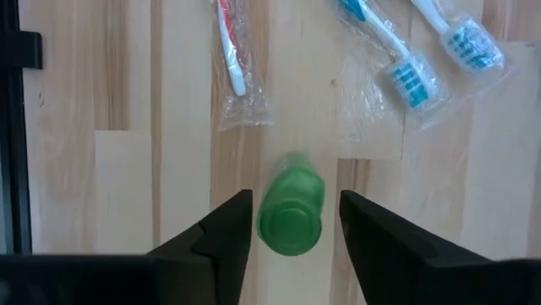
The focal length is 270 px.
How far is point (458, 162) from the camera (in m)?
0.180
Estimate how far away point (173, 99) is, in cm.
18.9
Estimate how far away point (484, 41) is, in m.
0.161
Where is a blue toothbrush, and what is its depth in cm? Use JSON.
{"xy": [467, 41], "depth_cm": 16.5}
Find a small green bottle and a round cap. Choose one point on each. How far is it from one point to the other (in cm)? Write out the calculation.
Small green bottle: pixel (292, 204), depth ≈ 9.3 cm
Round cap: pixel (290, 224), depth ≈ 9.3 cm
Gap in the image plane ≈ 0.7 cm
Depth gap = 9.3 - 9.3 = 0.0 cm
Distance = sqrt(gap in the image plane^2 + depth gap^2) = sqrt(0.7^2 + 0.0^2) = 0.7 cm
